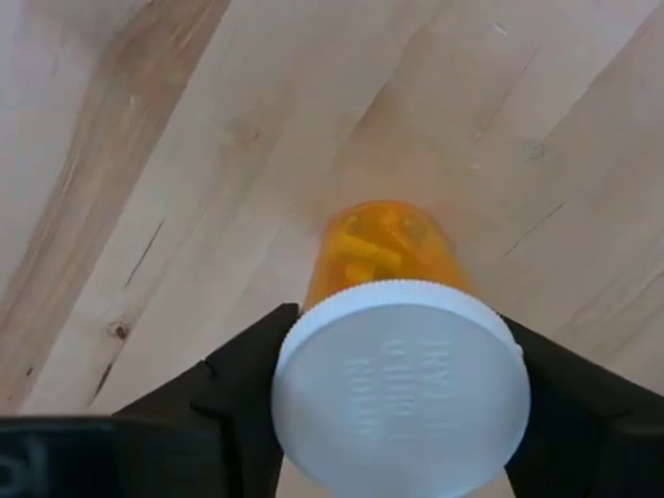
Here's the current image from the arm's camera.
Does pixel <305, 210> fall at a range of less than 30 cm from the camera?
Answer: yes
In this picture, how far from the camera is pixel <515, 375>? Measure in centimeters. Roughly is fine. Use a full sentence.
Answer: Pixel <515, 375> lies at roughly 7 cm from the camera.
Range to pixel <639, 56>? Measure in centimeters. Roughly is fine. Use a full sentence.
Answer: The depth of pixel <639, 56> is 11 cm.
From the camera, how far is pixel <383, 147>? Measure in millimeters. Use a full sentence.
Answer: Relative to the camera, pixel <383, 147> sits at a depth of 122 mm.
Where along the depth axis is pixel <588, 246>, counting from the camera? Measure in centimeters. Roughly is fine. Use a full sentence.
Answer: Pixel <588, 246> sits 13 cm from the camera.
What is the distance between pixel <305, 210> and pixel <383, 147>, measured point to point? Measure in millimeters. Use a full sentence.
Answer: The Euclidean distance from pixel <305, 210> to pixel <383, 147> measures 29 mm.
